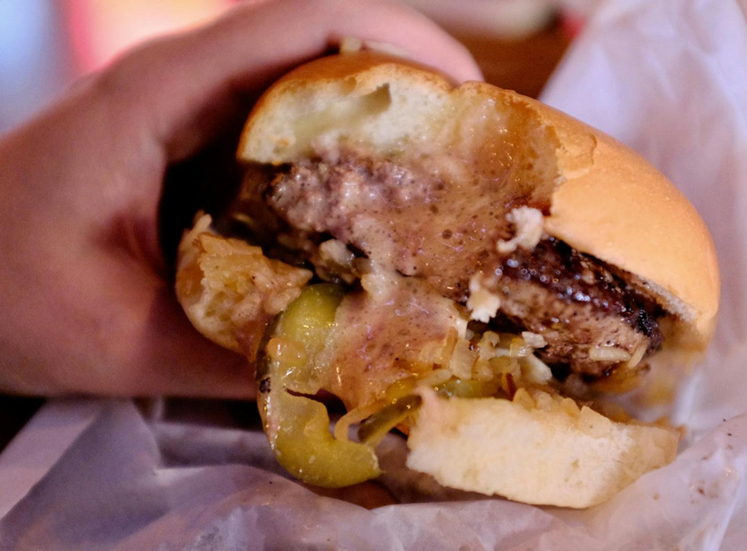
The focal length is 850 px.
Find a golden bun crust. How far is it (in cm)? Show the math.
Position in the image: (571, 152)
Edge pixels: (290, 74), (716, 264)
Size in pixels = √((716 − 290)² + (264 − 74)²) = 466 px
Physical size ≈ 8.6 cm
Depth = focal length × physical size / size in pixels = 850 × 8.6 / 466 = 15.7 cm
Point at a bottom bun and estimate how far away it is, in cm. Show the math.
Position in the image: (533, 447)
Edge pixels: (409, 438), (671, 458)
Size in pixels = √((671 − 409)² + (458 − 438)²) = 263 px
Physical size ≈ 4.7 cm
Depth = focal length × physical size / size in pixels = 850 × 4.7 / 263 = 15.2 cm
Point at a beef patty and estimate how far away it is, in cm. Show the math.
Position in the image: (466, 249)
Edge pixels: (278, 169), (660, 339)
Size in pixels = √((660 − 278)² + (339 − 169)²) = 418 px
Physical size ≈ 7.8 cm
Depth = focal length × physical size / size in pixels = 850 × 7.8 / 418 = 15.9 cm
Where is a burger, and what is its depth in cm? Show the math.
Position in the image: (448, 283)
Edge pixels: (198, 216), (680, 369)
Size in pixels = √((680 − 198)² + (369 − 216)²) = 506 px
Physical size ≈ 9.4 cm
Depth = focal length × physical size / size in pixels = 850 × 9.4 / 506 = 15.8 cm
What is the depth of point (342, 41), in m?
0.185
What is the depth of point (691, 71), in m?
0.213
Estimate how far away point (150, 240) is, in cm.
19.3
